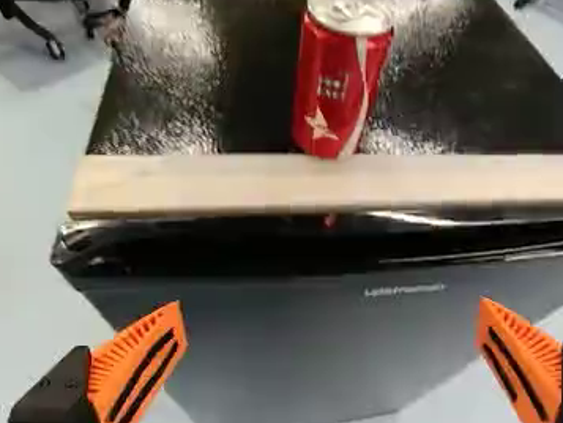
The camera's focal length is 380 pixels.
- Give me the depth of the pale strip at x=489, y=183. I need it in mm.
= 293
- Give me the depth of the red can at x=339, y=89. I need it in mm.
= 247
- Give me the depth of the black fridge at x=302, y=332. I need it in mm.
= 352
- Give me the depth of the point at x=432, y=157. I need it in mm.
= 309
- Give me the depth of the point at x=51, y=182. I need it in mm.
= 1299
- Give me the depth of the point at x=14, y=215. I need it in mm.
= 1212
